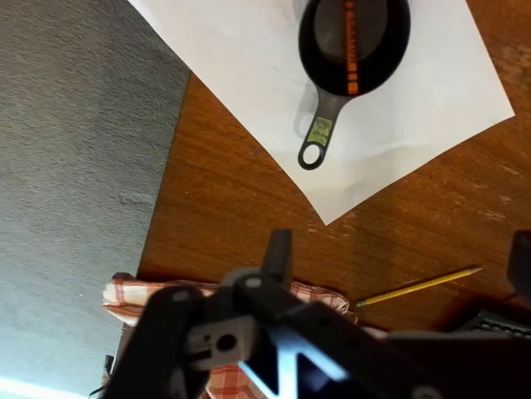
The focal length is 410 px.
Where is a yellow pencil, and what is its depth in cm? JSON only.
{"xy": [458, 275], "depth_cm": 52.1}
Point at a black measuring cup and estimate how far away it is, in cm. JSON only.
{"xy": [328, 57], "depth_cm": 34.3}
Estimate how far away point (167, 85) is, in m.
1.126
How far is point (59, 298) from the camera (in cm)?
166.6
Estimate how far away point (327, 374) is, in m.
0.082
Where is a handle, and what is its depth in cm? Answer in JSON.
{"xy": [318, 136], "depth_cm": 35.3}
